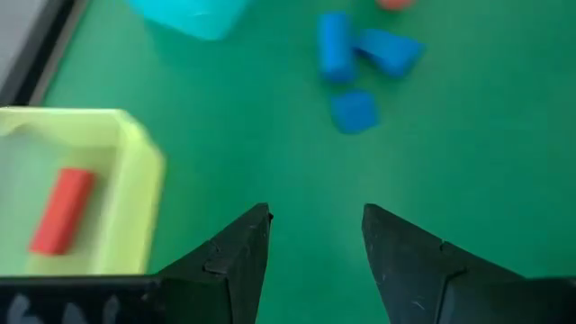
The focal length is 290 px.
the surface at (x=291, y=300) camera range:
23.3cm.
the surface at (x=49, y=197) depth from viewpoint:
27.6cm.
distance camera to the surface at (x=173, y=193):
26.6cm.
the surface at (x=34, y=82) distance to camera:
31.0cm.
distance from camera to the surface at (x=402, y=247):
7.5cm.
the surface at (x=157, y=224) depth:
26.0cm.
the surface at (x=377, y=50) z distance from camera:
27.0cm.
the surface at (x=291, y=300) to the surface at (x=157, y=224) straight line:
13.5cm.
